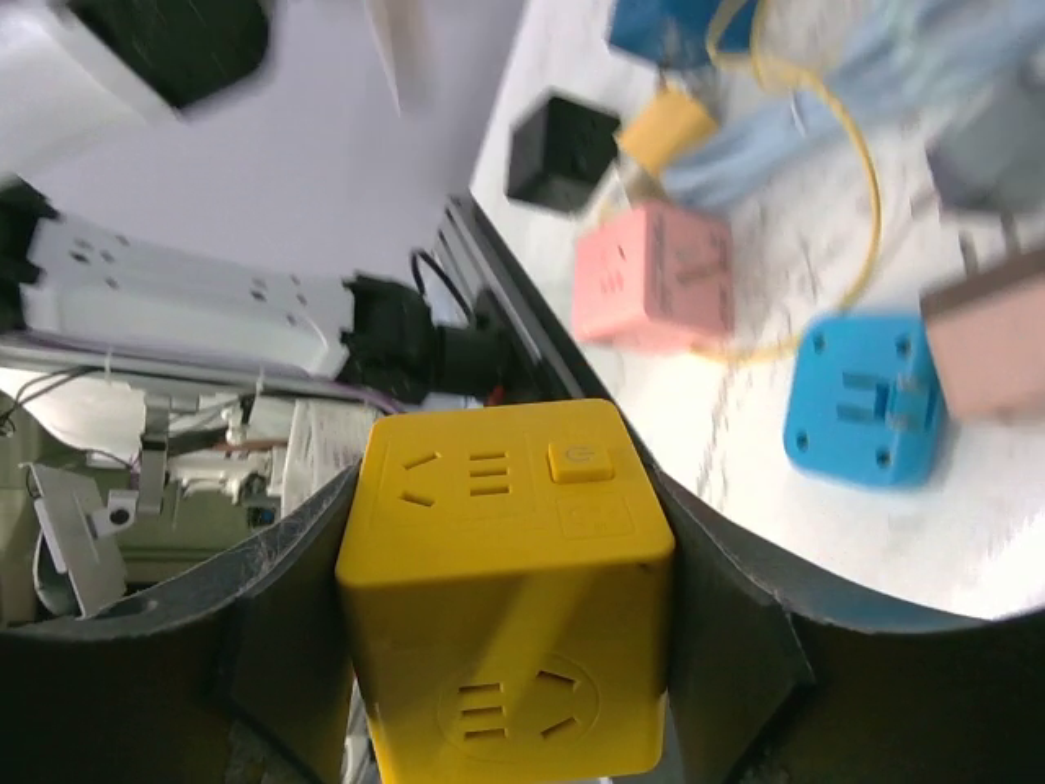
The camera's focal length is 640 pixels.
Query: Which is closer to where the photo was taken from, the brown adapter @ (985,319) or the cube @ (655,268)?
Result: the brown adapter
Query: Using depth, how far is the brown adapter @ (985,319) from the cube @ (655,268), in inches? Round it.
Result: around 5 in
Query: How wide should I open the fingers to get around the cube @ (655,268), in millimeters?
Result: around 80 mm
